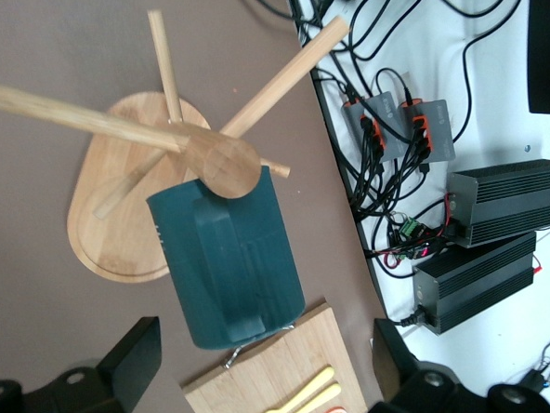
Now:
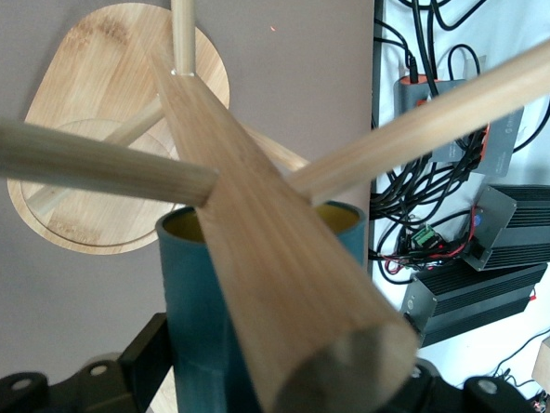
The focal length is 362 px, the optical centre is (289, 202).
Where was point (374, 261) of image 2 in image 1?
[373, 259]
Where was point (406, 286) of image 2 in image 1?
[411, 279]
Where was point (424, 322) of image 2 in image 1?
[435, 307]
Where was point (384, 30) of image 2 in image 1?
[319, 73]
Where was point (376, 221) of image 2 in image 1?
[363, 222]
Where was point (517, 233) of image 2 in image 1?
[489, 207]
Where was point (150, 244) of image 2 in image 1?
hidden
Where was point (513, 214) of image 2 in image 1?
[477, 190]
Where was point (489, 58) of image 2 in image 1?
[411, 73]
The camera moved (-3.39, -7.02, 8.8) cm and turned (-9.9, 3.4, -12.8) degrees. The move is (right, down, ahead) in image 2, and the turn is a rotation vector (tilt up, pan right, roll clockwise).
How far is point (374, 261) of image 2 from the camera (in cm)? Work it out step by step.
Same point in image 1: (373, 259)
Lens distortion: small
Without the rotation = (373, 259) rotated by (9.9, -3.4, 12.8) degrees = (342, 211)
Disparity in y = 211 − 261 = -50 px
Pixels from centre = 211 − 202 = 9 px
Depth = (focal length × move down − pixels from centre × move ahead) / disparity = (362 × (-7.02) − 9 × 8.8) / (-50) = (-2541.24 − 79.2) / (-50) = -2620.44 / (-50) = 52.4 cm
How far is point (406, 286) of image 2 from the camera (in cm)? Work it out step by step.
Same point in image 1: (411, 279)
Lens distortion: small
Without the rotation = (411, 279) rotated by (9.9, -3.4, 12.8) degrees = (372, 237)
Disparity in y = 237 − 286 = -49 px
Pixels from centre = 237 − 202 = 35 px
Depth = (focal length × move down − pixels from centre × move ahead) / disparity = (362 × (-7.02) − 35 × 8.8) / (-49) = (-2541.24 − 308) / (-49) = -2849.24 / (-49) = 58.1 cm
